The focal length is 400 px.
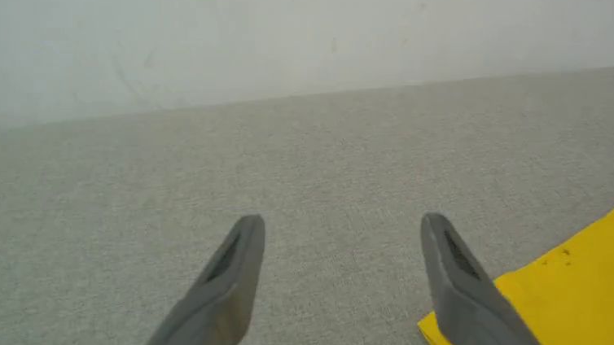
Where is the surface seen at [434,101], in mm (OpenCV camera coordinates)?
(126, -70, 387)

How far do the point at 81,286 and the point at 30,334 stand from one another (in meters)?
0.03

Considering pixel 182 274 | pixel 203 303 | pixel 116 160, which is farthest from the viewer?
pixel 116 160

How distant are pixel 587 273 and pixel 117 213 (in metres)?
0.29

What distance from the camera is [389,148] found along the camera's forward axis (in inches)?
12.52

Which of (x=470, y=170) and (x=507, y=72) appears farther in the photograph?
(x=507, y=72)

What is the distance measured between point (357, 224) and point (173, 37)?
1.159ft

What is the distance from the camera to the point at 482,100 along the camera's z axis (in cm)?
38.7

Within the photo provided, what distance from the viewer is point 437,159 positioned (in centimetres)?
30.3

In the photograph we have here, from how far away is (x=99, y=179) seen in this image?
0.30 metres

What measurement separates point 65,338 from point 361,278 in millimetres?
148

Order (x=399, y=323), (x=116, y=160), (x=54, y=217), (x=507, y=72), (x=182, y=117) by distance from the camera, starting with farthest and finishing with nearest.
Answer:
(x=507, y=72) > (x=182, y=117) > (x=116, y=160) > (x=54, y=217) > (x=399, y=323)

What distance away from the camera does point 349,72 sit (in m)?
0.57

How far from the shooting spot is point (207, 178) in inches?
11.54

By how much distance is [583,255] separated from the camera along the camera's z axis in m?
0.22

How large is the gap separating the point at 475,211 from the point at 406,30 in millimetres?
367

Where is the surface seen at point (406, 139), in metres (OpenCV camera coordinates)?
(0.083, -0.027, 0.328)

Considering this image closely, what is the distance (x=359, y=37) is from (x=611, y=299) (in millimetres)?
433

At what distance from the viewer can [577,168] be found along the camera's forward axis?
295 millimetres

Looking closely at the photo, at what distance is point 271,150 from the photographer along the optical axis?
320 mm

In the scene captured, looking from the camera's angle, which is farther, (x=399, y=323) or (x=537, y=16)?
(x=537, y=16)

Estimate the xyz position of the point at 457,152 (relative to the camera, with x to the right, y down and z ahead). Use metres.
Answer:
(0.121, -0.016, 0.313)

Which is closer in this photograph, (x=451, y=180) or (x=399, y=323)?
(x=399, y=323)
